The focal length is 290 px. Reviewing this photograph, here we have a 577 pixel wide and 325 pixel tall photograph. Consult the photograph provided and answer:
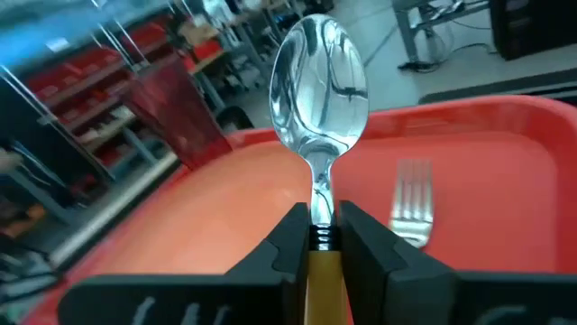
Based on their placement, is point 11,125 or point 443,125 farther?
point 11,125

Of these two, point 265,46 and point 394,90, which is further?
point 265,46

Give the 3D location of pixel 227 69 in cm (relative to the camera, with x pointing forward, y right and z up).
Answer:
(395.9, -84.7, 129.3)

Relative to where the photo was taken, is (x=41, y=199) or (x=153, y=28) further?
(x=153, y=28)

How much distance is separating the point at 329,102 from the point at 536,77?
223.8cm

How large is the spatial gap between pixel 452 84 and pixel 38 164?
4021 millimetres

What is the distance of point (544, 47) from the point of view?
2.007m

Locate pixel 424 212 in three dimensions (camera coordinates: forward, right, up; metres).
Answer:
(0.188, 0.087, -0.031)

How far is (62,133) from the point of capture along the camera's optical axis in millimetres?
3162

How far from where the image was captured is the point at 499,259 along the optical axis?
14.9cm

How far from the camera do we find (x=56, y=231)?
106.27 inches

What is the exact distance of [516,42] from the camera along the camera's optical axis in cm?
205.5

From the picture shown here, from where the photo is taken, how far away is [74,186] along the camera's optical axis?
10.877ft

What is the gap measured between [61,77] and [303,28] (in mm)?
4036

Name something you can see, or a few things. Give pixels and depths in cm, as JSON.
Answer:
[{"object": "spoon", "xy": [321, 86], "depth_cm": 11.7}, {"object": "fork", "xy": [413, 209], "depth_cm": 19.5}]

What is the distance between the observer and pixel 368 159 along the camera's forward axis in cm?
27.0

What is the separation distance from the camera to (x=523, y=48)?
2.056 metres

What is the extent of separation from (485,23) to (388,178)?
3143 millimetres
